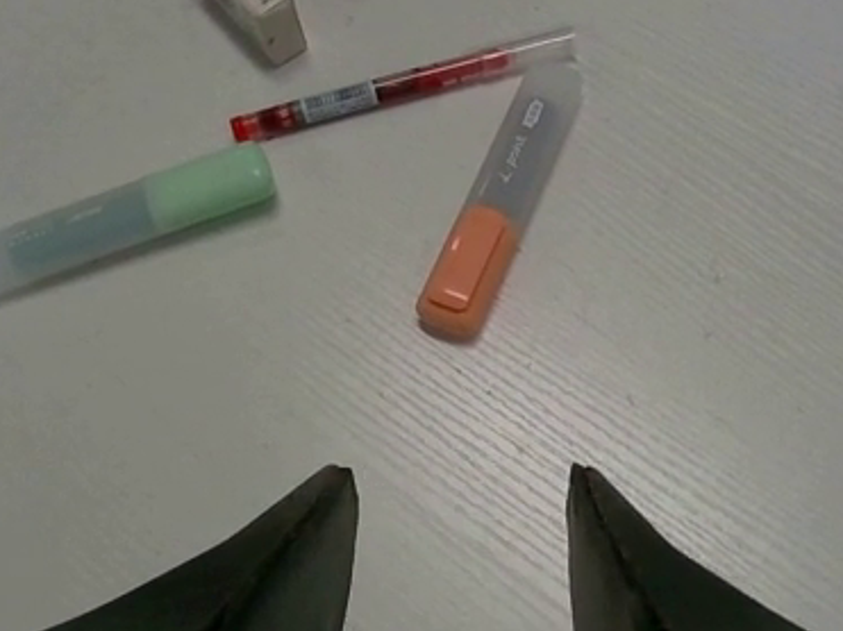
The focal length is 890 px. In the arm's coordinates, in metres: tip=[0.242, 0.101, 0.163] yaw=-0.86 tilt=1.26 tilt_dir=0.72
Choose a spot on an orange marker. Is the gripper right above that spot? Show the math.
Orange marker: pixel (460, 291)
Where the gripper would land: (485, 611)
Offset right in the image ≈ -0.009 m
Offset up in the image ≈ 0.106 m
Image right, in the arm's axes = (cos(yaw), sin(yaw)) = (cos(-0.86), sin(-0.86)) = (0.652, -0.758)
Image up, in the arm's axes = (-sin(yaw), cos(yaw)) = (0.758, 0.652)
Move = offset right × image right + offset up × image up = -0.009 × (0.652, -0.758) + 0.106 × (0.758, 0.652) = (0.074, 0.076) m
Target = tip + move = (0.242, 0.101) + (0.074, 0.076) = (0.316, 0.177) m
Distance to move = √(0.074² + 0.076²) = 0.106 m
Lined up (within 0.02 m)? 0.106 ≥ 0.02, so no
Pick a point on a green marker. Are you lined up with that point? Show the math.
Green marker: pixel (228, 182)
Where the gripper would land: (485, 611)
Offset right in the image ≈ -0.096 m
Offset up in the image ≈ 0.151 m
Image right, in the arm's axes = (cos(yaw), sin(yaw)) = (cos(-0.86), sin(-0.86)) = (0.652, -0.758)
Image up, in the arm's axes = (-sin(yaw), cos(yaw)) = (0.758, 0.652)
Move = offset right × image right + offset up × image up = -0.096 × (0.652, -0.758) + 0.151 × (0.758, 0.652) = (0.052, 0.171) m
Target = tip + move = (0.242, 0.101) + (0.052, 0.171) = (0.294, 0.272) m
Distance to move = √(0.052² + 0.171²) = 0.179 m
Lined up (within 0.02 m)? 0.179 ≥ 0.02, so no
